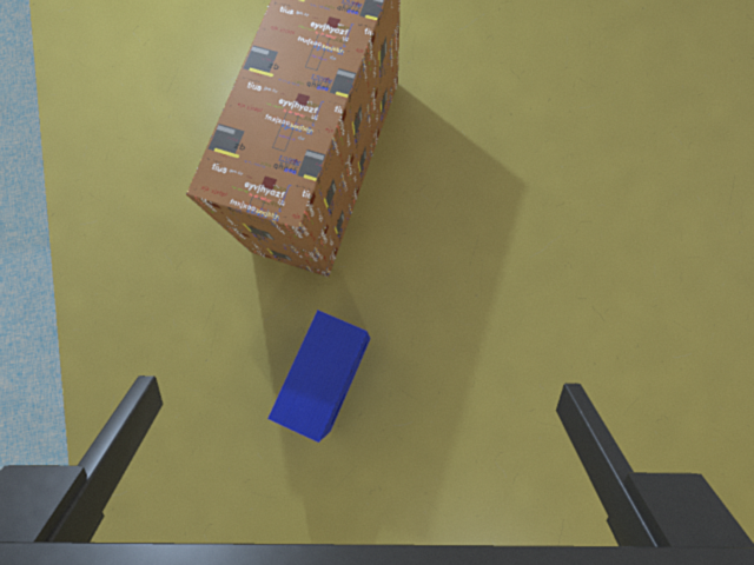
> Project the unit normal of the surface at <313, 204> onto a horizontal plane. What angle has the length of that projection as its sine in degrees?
89
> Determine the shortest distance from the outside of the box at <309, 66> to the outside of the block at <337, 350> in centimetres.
4.1
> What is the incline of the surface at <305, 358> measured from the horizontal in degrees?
0
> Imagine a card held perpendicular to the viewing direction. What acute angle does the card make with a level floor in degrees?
12
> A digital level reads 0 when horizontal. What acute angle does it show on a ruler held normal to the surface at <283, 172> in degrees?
90
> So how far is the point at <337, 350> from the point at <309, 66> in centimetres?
20.8
